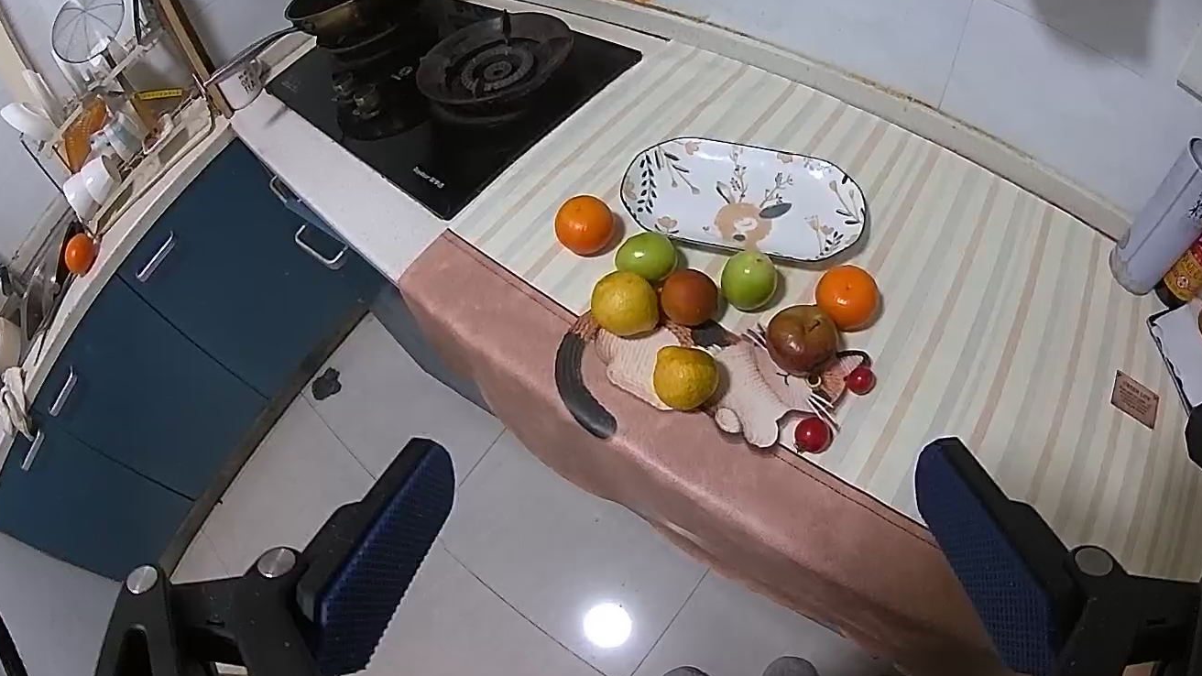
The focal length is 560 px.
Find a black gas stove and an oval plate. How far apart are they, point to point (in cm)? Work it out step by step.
Black gas stove: pixel (355, 91), depth ≈ 77.1 cm
Oval plate: pixel (716, 194), depth ≈ 65.4 cm
Offset across the image ≈ 60.9 cm
Depth offset = 77.1 - 65.4 = 11.7 cm
Total distance = √(offset across the image² + depth offset²) = √(60.9² + 11.7²) = 62.0 cm
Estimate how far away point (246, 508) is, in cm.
114.3
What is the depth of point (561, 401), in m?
0.524
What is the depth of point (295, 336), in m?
1.262
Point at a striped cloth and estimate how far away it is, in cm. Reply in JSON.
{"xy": [1001, 339], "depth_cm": 54.2}
